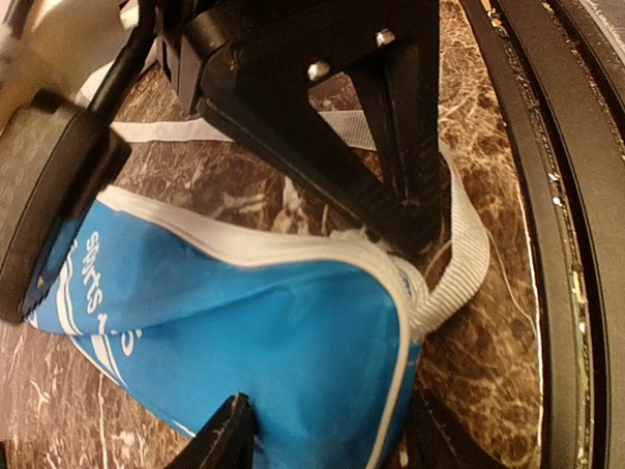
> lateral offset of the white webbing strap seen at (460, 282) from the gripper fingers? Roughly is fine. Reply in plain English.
In the left-right direction, the white webbing strap seen at (460, 282) is displaced from the claw by 39 millimeters right.
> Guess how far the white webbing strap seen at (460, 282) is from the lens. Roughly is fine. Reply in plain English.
The range from the camera to the white webbing strap seen at (460, 282) is 99 millimeters.
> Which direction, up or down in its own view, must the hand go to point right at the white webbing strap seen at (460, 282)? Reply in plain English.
To line up on the white webbing strap seen at (460, 282), the camera view shows the gripper should go up.
